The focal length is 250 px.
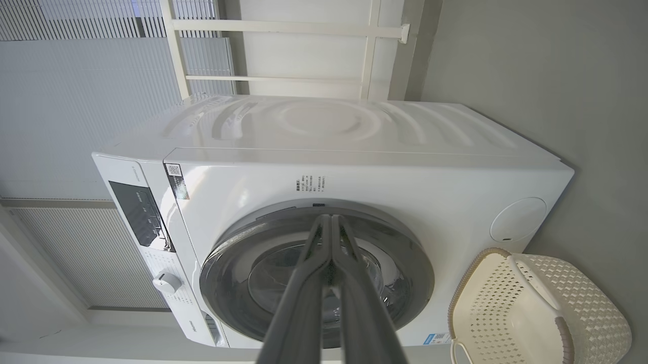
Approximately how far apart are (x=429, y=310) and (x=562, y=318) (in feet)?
1.043

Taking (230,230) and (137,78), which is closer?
(230,230)

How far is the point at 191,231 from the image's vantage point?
0.417m

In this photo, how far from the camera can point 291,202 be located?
0.384 metres

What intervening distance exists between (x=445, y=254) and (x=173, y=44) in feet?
3.435

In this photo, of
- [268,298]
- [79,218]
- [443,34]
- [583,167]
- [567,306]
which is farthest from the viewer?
[79,218]

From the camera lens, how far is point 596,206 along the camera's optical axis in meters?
0.362

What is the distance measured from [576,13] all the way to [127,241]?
1.901 m

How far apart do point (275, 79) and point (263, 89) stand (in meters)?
0.071

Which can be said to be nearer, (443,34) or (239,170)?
(239,170)

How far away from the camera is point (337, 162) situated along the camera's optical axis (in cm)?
36.6

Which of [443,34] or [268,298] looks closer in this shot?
[268,298]

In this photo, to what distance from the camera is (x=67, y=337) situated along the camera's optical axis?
137.8 cm

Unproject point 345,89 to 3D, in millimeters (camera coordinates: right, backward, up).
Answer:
(90, -1036, 386)

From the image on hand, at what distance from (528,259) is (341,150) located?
0.331 m

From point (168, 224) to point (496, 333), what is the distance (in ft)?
2.229

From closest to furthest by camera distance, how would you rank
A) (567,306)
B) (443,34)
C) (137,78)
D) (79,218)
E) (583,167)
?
(567,306) → (583,167) → (443,34) → (137,78) → (79,218)

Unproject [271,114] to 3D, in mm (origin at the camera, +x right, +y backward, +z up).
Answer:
(-113, -531, 143)

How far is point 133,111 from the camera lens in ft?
3.357

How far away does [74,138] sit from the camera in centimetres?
107.0

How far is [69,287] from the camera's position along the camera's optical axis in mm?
1497

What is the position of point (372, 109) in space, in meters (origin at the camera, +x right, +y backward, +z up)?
(0.115, -0.585, 0.170)

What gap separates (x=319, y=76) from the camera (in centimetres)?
101.2
